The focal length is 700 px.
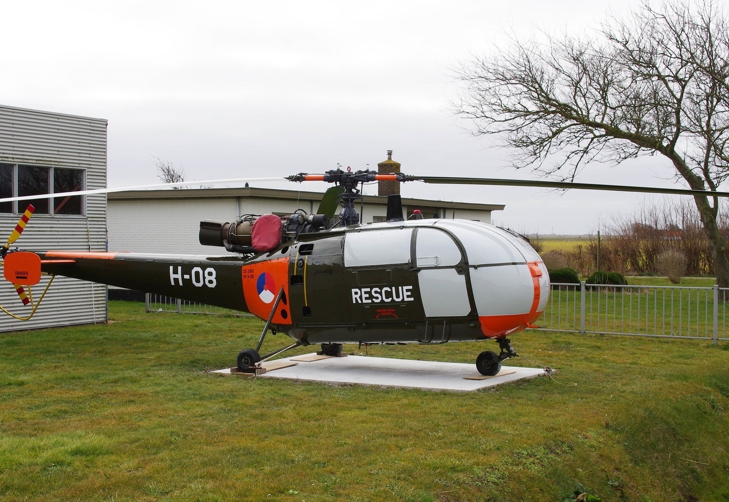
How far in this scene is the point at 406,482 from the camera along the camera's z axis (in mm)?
6188

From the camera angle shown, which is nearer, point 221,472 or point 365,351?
point 221,472

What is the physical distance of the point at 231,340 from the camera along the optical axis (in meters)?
15.4

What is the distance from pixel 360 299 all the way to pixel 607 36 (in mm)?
15004

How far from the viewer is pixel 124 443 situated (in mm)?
7203

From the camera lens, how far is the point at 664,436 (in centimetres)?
894

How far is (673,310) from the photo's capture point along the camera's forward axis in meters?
18.3

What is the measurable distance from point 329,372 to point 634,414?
4.83 m

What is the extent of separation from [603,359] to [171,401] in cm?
815

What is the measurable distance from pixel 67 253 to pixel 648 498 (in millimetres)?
10825

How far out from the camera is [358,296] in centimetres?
1088

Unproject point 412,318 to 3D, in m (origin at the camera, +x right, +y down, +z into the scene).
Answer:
(0.72, 1.03, 10.56)

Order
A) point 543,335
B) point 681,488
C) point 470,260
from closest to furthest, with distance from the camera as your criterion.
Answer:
point 681,488, point 470,260, point 543,335

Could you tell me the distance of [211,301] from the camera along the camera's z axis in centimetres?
1256

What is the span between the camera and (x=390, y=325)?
1076 centimetres

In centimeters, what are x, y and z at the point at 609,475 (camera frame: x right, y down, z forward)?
(264, 242, 753)

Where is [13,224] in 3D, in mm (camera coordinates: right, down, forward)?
(-8336, -634, 16589)

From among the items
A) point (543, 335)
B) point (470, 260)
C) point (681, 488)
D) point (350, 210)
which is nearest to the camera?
point (681, 488)

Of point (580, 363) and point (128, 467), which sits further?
point (580, 363)

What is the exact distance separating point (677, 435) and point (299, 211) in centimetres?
681

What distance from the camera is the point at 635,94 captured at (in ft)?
69.1

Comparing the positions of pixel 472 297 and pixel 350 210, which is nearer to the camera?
pixel 472 297

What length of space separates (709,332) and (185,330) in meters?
12.5
